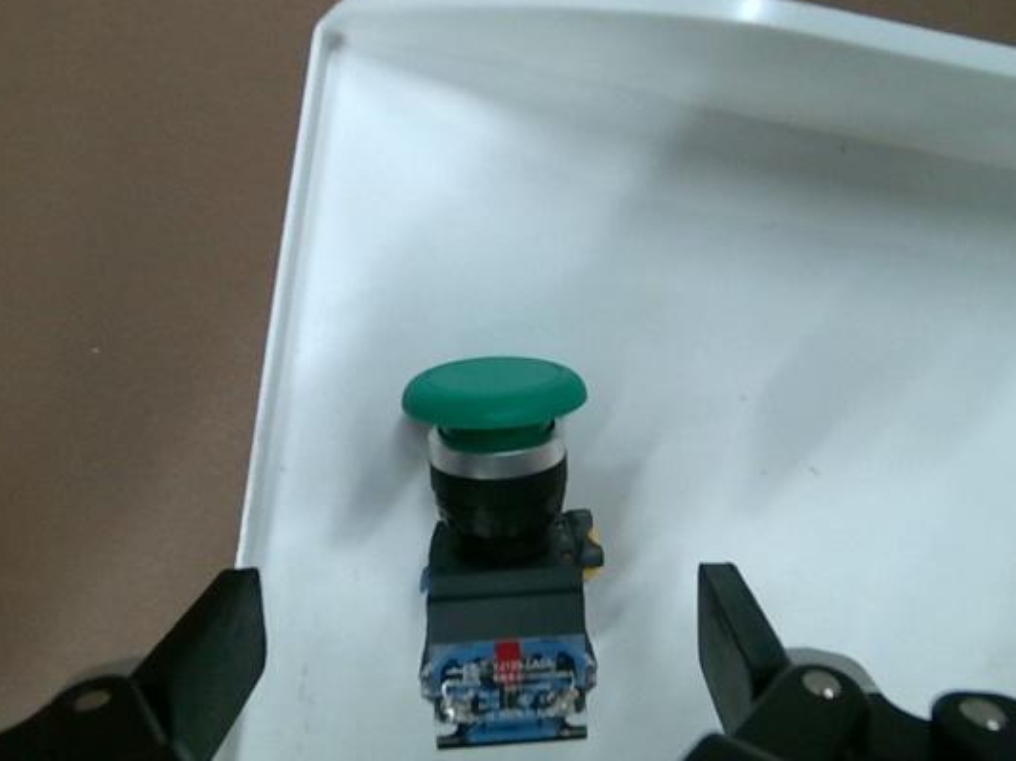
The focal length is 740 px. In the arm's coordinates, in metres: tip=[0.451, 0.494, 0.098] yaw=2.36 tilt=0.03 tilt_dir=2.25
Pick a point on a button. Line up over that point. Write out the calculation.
Button: at (496, 555)
Spot straight below the gripper: (483, 523)
Offset right in the image ≈ 0.004 m
Offset up in the image ≈ -0.009 m
Image right, in the arm's axes = (cos(yaw), sin(yaw)) = (cos(2.36), sin(2.36)) = (-0.710, 0.704)
Image up, in the arm's axes = (-sin(yaw), cos(yaw)) = (-0.704, -0.710)
Move = offset right × image right + offset up × image up = 0.004 × (-0.710, 0.704) + (-0.009) × (-0.704, -0.710) = (0.003, 0.009) m
Target = tip + move = (0.451, 0.494) + (0.003, 0.009) = (0.454, 0.503) m
Distance to move = √(0.003² + 0.009²) = 0.009 m
Already lined up (within 0.02 m)? 0.009 < 0.02, so yes
